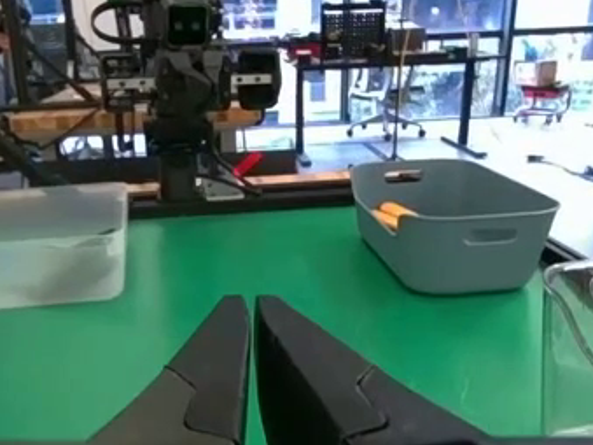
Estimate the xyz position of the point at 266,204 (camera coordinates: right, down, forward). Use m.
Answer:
(-0.042, -0.025, 0.764)

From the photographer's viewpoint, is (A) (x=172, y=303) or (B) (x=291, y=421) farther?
(A) (x=172, y=303)

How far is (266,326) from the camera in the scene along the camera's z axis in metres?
0.09

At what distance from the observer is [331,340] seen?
0.09m

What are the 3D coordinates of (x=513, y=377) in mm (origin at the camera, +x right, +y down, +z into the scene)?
(147, 107, 419)

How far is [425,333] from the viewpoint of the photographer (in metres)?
0.47

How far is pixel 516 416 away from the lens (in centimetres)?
38.0

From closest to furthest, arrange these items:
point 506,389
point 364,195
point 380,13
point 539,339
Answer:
point 506,389 < point 539,339 < point 364,195 < point 380,13

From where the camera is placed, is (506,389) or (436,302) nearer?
(506,389)

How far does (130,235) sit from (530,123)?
482.0 centimetres

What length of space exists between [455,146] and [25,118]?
11.582 feet

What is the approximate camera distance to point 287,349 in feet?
0.27

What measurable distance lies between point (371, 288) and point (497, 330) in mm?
115

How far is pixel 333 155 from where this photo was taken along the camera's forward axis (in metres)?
4.27

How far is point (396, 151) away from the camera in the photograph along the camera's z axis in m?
4.37

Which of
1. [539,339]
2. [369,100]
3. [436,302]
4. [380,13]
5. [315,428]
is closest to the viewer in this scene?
[315,428]

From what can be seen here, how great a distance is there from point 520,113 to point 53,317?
195.32 inches

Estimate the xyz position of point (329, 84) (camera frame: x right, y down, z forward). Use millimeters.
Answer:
(238, -1060, 4487)

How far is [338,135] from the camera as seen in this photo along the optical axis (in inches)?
181.58

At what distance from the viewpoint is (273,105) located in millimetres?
616

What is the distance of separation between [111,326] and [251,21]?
429.0cm

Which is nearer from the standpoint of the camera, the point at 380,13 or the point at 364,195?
the point at 364,195

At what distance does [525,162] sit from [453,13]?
4.313 ft
